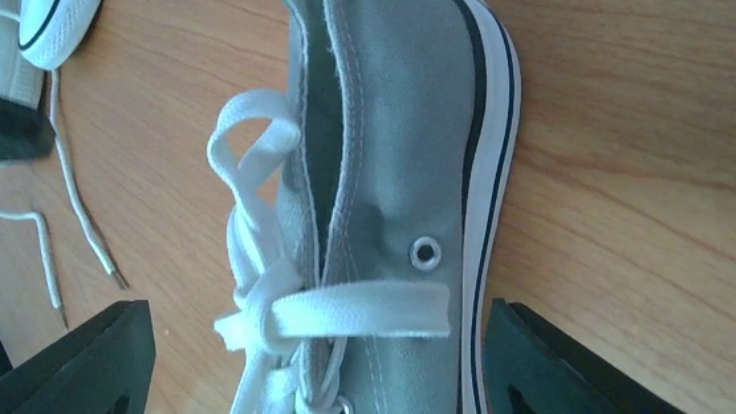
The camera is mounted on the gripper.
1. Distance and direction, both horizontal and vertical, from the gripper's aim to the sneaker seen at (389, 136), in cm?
Right: 1.8 cm, then up: 1.6 cm
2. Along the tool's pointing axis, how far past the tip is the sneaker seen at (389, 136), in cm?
5.1 cm
